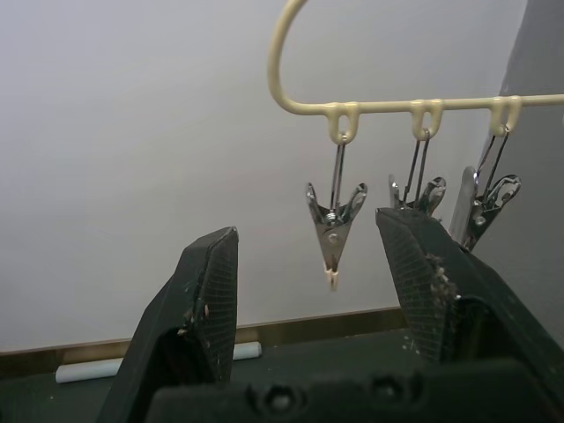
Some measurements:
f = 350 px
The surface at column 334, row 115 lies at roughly 0.246 m from the camera.
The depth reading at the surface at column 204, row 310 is 0.069 m.
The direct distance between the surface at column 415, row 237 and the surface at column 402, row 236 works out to 0.008 m.
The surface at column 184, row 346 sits 0.065 m from the camera.
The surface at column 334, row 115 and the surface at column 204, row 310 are 0.204 m apart.
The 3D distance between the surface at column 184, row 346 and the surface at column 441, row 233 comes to 0.059 m.
